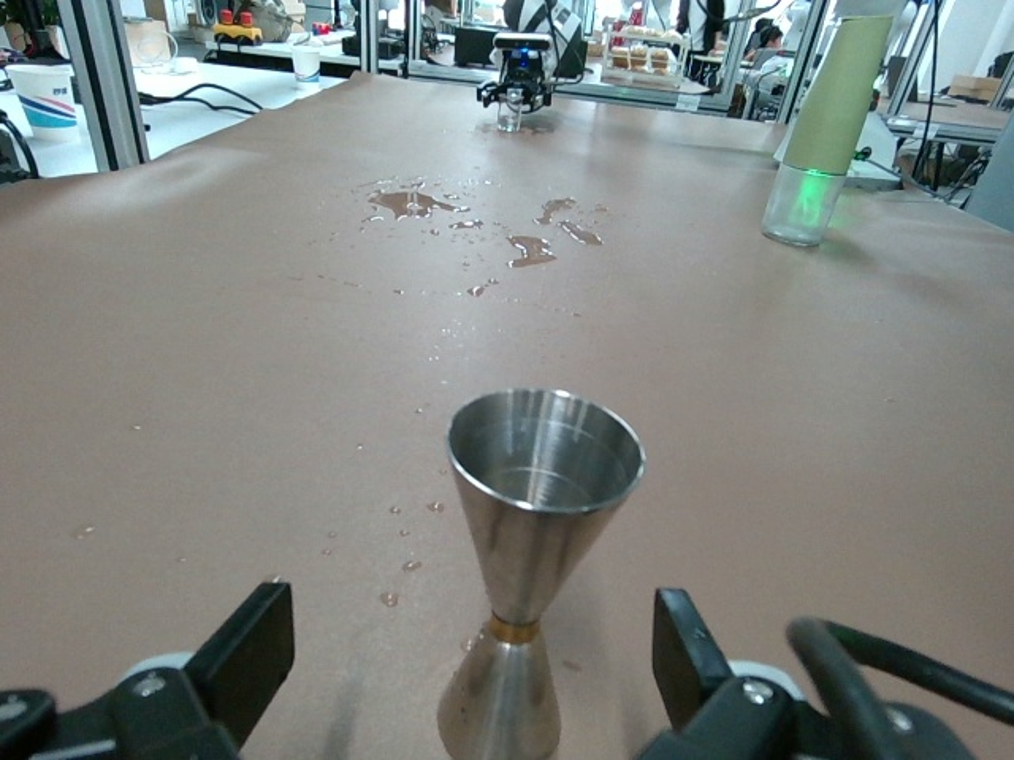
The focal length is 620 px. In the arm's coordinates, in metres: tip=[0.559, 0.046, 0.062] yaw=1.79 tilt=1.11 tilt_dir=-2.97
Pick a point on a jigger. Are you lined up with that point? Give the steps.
Jigger: pixel (539, 602)
Going straight down, the gripper lands at: (473, 619)
Error right in the image ≈ 0.016 m
Error up in the image ≈ -0.001 m
Image right, in the arm's axes = (cos(yaw), sin(yaw)) = (cos(1.79), sin(1.79)) = (-0.217, 0.976)
Image up, in the arm's axes = (-sin(yaw), cos(yaw)) = (-0.976, -0.217)
Move = error right * image right + error up * image up = 0.016 * (-0.217, 0.976) + (-0.001) * (-0.976, -0.217) = (-0.002, 0.016) m
New position = tip + move = (0.559, 0.046) + (-0.002, 0.016) = (0.557, 0.062) m
Length of the move = sqrt((-0.002)^2 + 0.016^2) = 0.016 m
Lined up (within 0.02 m)? 0.016 < 0.02, so yes
